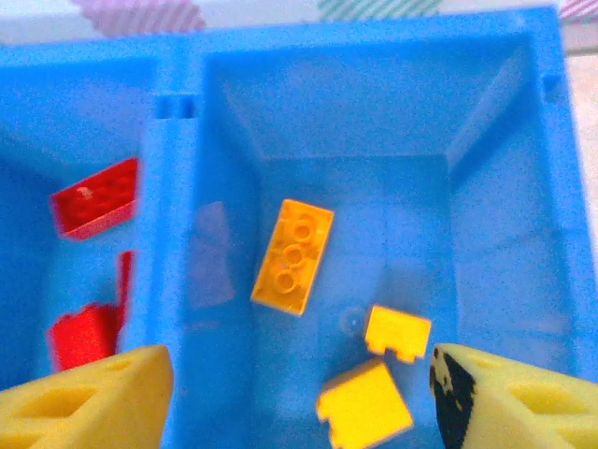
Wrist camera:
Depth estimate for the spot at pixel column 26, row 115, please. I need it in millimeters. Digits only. 204
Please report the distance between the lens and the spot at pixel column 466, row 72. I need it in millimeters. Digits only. 160
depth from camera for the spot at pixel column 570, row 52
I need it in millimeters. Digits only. 267
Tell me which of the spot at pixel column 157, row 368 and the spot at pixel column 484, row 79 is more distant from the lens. spot at pixel column 484, row 79
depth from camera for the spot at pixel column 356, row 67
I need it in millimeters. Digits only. 161
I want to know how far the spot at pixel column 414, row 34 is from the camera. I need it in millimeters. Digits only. 146
